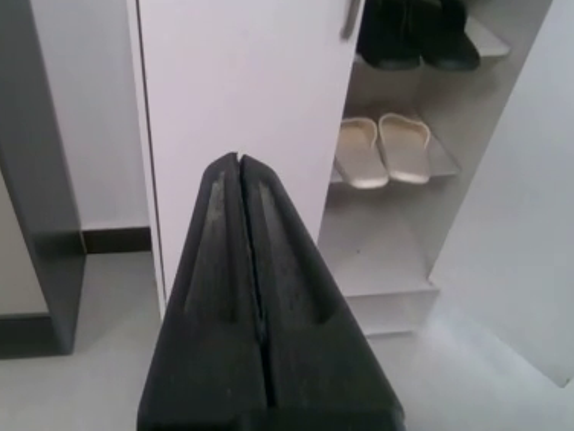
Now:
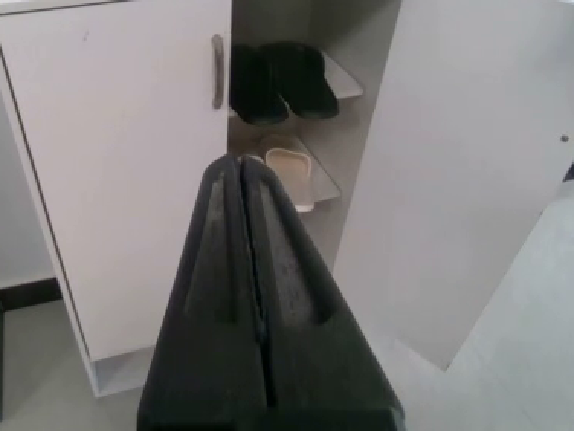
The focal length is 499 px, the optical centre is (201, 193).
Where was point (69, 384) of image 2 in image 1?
[141, 333]
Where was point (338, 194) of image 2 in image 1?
[456, 171]
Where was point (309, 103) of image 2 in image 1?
[445, 52]
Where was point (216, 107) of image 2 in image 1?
[343, 39]
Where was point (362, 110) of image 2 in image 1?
[503, 75]
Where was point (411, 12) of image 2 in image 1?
out of view
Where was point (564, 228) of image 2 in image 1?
out of view
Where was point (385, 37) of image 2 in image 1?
out of view
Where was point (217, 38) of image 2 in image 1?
out of view
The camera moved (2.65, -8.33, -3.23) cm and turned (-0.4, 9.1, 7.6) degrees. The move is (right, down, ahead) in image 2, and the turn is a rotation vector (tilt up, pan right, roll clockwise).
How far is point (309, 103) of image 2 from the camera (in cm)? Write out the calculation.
Match in image 1: (445, 52)
Lens distortion: small
Without the rotation = (445, 52) rotated by (0.4, -9.1, -7.6) degrees = (334, 32)
Shift in y = 32 - 103 = -71 px
Pixels from centre = 32 - 193 = -161 px
Depth = (focal length * move down - pixels from centre * move ahead) / shift = (499 * (-8.33) - (-161) * (-3.23)) / (-71) = (-4156.67 - 520.03) / (-71) = -4676.7 / (-71) = 65.9 cm
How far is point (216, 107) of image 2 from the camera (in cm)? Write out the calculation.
Match in image 1: (343, 39)
Lens distortion: small
Without the rotation = (343, 39) rotated by (0.4, -9.1, -7.6) degrees = (240, 28)
Shift in y = 28 - 107 = -79 px
Pixels from centre = 28 - 193 = -165 px
Depth = (focal length * move down - pixels from centre * move ahead) / shift = (499 * (-8.33) - (-165) * (-3.23)) / (-79) = (-4156.67 - 532.95) / (-79) = -4689.62 / (-79) = 59.4 cm
